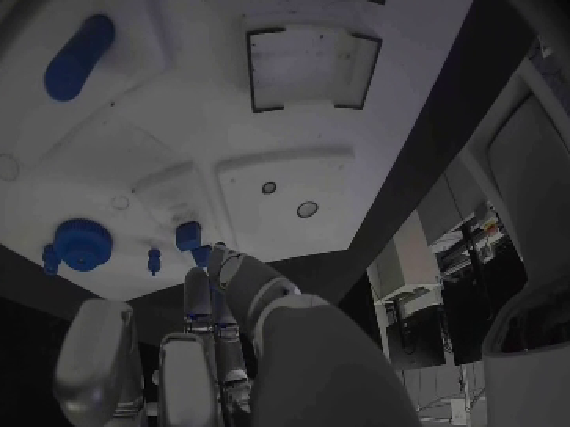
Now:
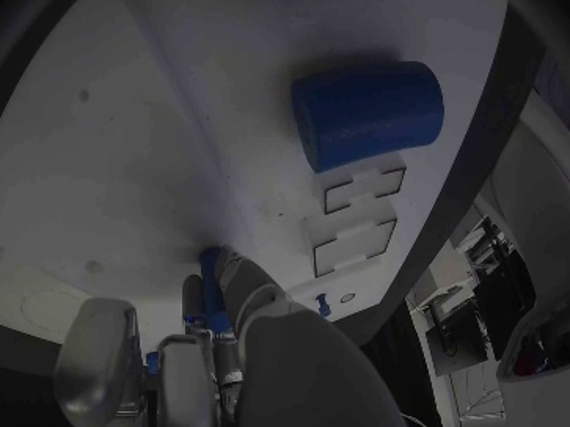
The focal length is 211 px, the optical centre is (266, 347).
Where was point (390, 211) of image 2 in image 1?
[371, 33]
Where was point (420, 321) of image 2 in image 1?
[382, 314]
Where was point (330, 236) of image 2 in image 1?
[276, 31]
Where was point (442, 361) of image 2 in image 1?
[399, 358]
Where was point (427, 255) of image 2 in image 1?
[412, 192]
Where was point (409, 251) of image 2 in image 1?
[391, 167]
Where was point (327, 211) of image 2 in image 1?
out of view
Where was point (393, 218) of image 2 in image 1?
[375, 45]
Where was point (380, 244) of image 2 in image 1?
[356, 89]
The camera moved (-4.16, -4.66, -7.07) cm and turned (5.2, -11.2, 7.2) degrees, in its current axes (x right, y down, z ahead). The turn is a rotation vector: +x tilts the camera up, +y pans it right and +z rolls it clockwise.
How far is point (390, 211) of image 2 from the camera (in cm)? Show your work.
Same point in image 1: (371, 33)
Lens distortion: too large to triangulate
Depth ~ 12.2 cm
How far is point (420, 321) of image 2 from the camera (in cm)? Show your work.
Same point in image 1: (382, 314)
Lens distortion: too large to triangulate
Depth ~ 141.3 cm
